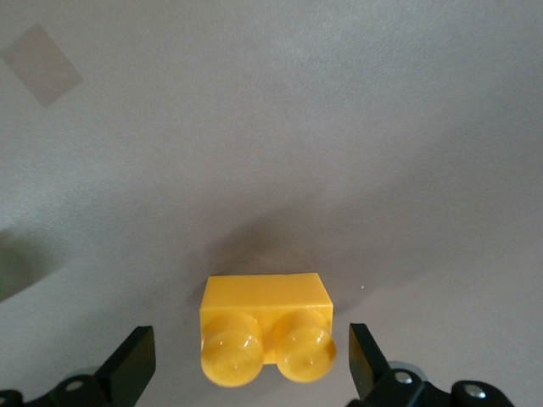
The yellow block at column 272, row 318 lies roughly 1.8 cm from the fingertips.
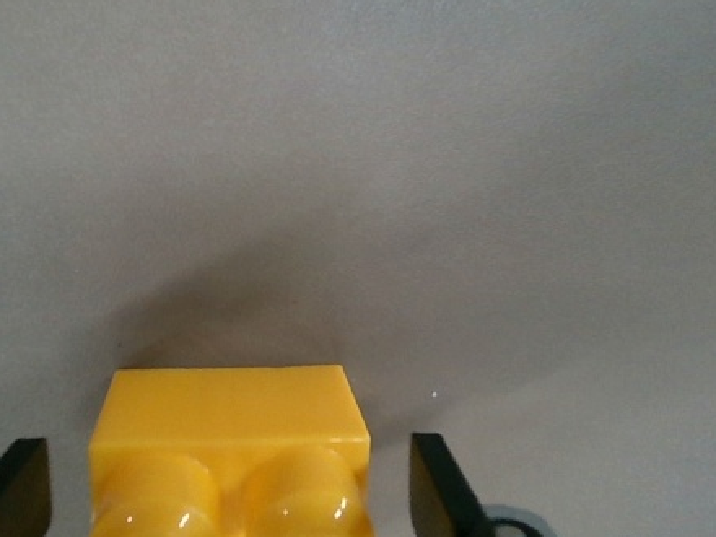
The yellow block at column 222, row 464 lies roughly 2.6 cm from the fingertips.
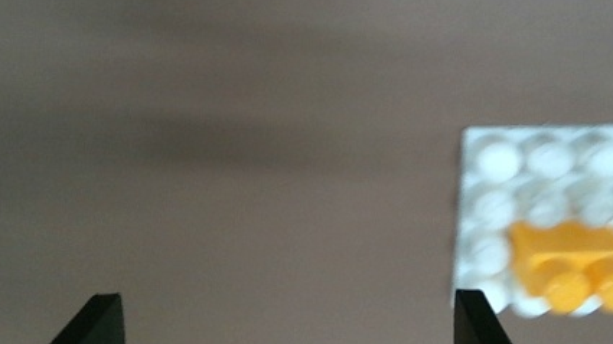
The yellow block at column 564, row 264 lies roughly 21.8 cm from the fingertips.
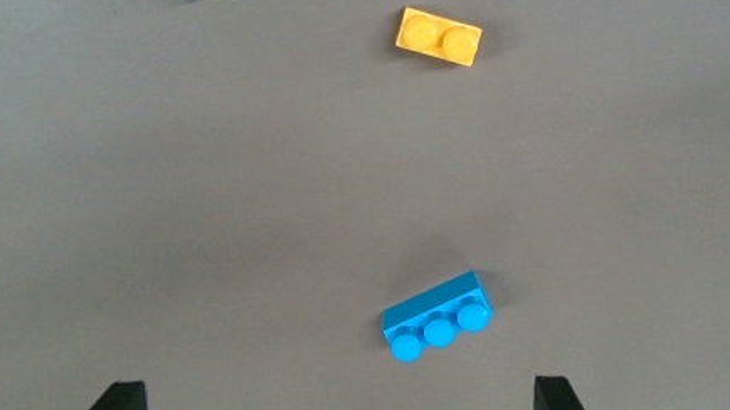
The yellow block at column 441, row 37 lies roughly 37.6 cm from the fingertips.
